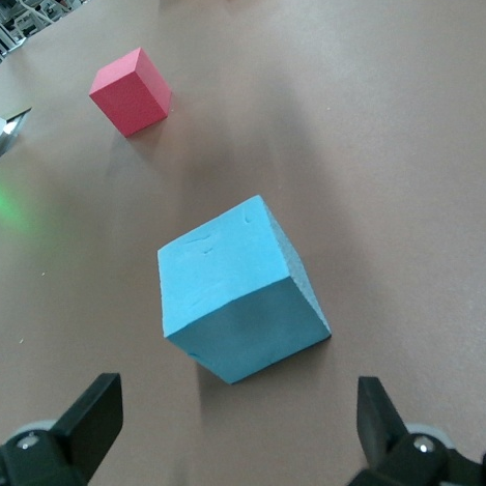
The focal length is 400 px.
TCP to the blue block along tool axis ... 1.5 centimetres
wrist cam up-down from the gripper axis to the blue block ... 2.7 centimetres up
